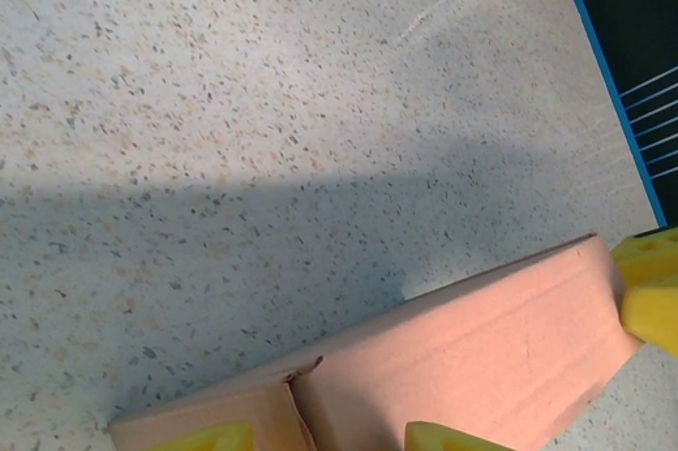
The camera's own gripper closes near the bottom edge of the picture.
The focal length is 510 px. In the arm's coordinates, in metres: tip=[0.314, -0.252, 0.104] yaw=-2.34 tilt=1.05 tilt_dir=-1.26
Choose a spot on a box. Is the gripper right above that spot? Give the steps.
Box: at (497, 357)
Where the gripper would land: (326, 449)
Offset right in the image ≈ 0.047 m
Offset up in the image ≈ 0.022 m
Image right, in the arm's axes = (cos(yaw), sin(yaw)) = (cos(-2.34), sin(-2.34)) = (-0.696, -0.718)
Image up, in the arm's axes = (-sin(yaw), cos(yaw)) = (0.718, -0.696)
Move = offset right × image right + offset up × image up = 0.047 × (-0.696, -0.718) + 0.022 × (0.718, -0.696) = (-0.017, -0.049) m
New position = tip + move = (0.314, -0.252) + (-0.017, -0.049) = (0.297, -0.301) m
Distance to move = √((-0.017)² + (-0.049)²) = 0.052 m
Lined up (within 0.02 m)? 0.052 ≥ 0.02, so no
